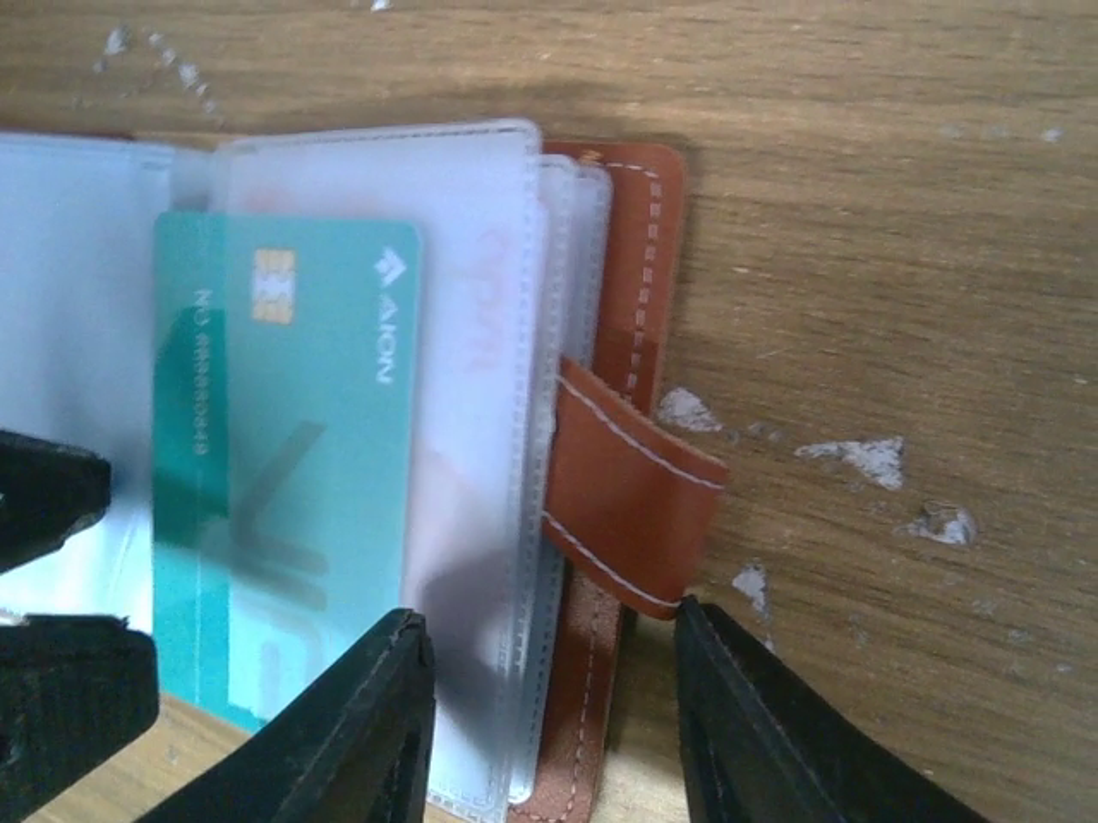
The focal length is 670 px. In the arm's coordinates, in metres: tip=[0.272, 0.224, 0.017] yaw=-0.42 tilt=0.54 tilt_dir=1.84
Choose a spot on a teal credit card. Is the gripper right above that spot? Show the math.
Teal credit card: pixel (283, 384)
Going straight down, the gripper lands at: (555, 644)
Offset right in the picture ~ -0.040 m
Offset up in the picture ~ 0.038 m
Picture right, in the arm's axes = (cos(yaw), sin(yaw)) = (cos(-0.42), sin(-0.42)) = (0.913, -0.408)
Picture up, in the arm's axes = (-sin(yaw), cos(yaw)) = (0.408, 0.913)
Move = offset right * picture right + offset up * picture up = -0.040 * (0.913, -0.408) + 0.038 * (0.408, 0.913) = (-0.021, 0.051) m
Goal = tip + move = (0.272, 0.224) + (-0.021, 0.051) = (0.251, 0.275) m
Length of the move = sqrt((-0.021)**2 + 0.051**2) = 0.055 m
Lined up (within 0.02 m)? 0.055 >= 0.02, so no
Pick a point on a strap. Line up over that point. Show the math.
Strap: pixel (635, 496)
Going straight down, the gripper lands at: (555, 644)
Offset right in the picture ~ 0.013 m
Offset up in the picture ~ 0.023 m
Picture right, in the arm's axes = (cos(yaw), sin(yaw)) = (cos(-0.42), sin(-0.42)) = (0.913, -0.408)
Picture up, in the arm's axes = (-sin(yaw), cos(yaw)) = (0.408, 0.913)
Move = offset right * picture right + offset up * picture up = 0.013 * (0.913, -0.408) + 0.023 * (0.408, 0.913) = (0.021, 0.016) m
Goal = tip + move = (0.272, 0.224) + (0.021, 0.016) = (0.293, 0.240) m
Length of the move = sqrt(0.021**2 + 0.016**2) = 0.026 m
Lined up before moving (within 0.02 m)? 0.026 >= 0.02, so no
